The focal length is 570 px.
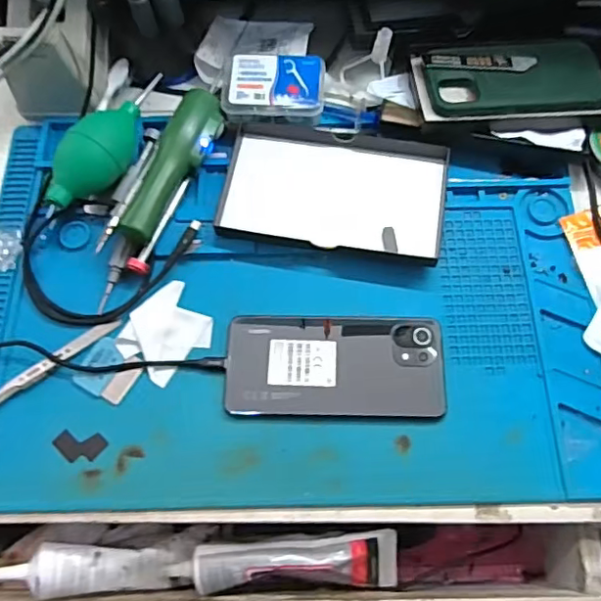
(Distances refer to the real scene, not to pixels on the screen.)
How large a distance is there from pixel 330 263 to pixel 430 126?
5.46 inches

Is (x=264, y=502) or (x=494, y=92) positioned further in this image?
(x=494, y=92)

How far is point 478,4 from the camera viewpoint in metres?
0.465

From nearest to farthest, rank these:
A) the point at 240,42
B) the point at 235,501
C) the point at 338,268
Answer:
the point at 235,501
the point at 338,268
the point at 240,42

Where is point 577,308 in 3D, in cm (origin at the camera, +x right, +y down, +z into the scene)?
(21.3, 0.5, 43.4)

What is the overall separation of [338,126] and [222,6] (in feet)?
0.577

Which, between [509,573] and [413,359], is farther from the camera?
[509,573]

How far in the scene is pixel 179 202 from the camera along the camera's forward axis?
468mm

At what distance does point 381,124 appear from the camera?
1.572ft

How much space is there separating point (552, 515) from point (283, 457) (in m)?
0.186

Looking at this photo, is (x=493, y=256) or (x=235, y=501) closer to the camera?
(x=235, y=501)

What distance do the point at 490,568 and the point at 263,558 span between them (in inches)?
7.66

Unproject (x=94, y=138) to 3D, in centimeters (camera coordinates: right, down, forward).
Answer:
(-16.2, -12.8, 44.4)

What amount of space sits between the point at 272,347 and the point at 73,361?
0.482ft

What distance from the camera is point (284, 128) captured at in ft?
1.591

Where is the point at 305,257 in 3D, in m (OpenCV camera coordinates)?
(0.004, -0.035, 0.455)

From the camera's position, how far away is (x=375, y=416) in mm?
410

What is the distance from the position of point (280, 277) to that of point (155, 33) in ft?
0.754

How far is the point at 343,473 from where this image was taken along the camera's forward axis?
40.3 centimetres

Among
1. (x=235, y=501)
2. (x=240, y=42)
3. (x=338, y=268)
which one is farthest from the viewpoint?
(x=240, y=42)

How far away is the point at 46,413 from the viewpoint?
16.38 inches

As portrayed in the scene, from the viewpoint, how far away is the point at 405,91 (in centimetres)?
48.2

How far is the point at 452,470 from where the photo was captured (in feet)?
1.310
